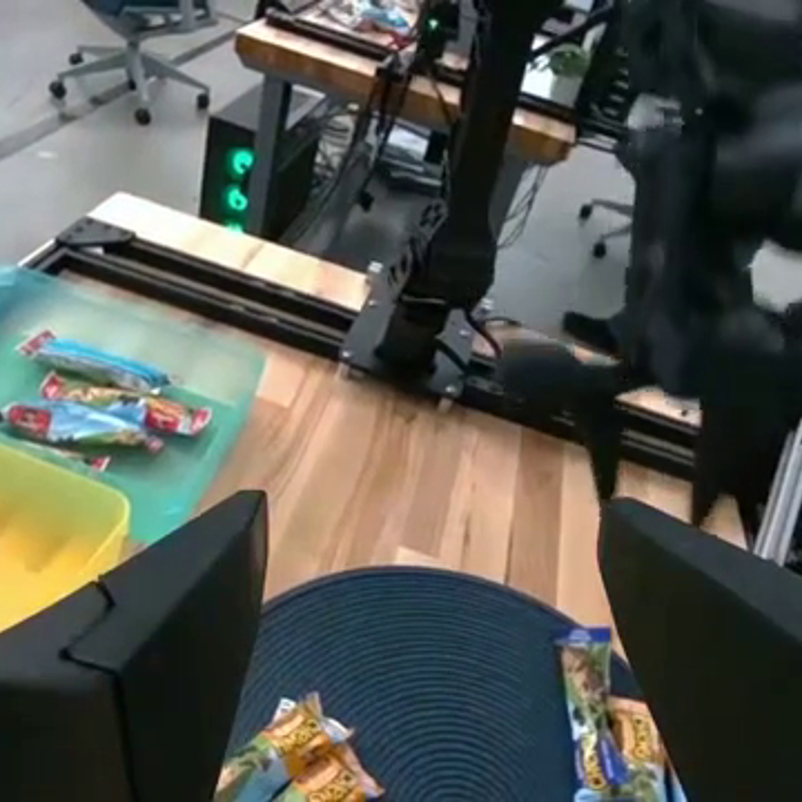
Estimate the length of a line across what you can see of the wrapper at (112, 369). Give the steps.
True span ≈ 13.4 cm
Edge pixels: (25, 340), (160, 386)
Span in the image = √((160 − 25)² + (386 − 340)²) = 143 px
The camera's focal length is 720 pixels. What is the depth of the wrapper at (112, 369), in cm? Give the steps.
Depth = focal length × true span ÷ span in the image = 720 × 13.4 ÷ 143 = 67.5 cm
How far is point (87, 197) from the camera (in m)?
2.94
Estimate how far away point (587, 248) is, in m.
3.54
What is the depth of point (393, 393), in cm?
75.7
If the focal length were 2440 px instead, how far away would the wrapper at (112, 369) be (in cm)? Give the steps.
Depth = focal length × true span ÷ span in the image = 2440 × 13.4 ÷ 143 = 228.6 cm
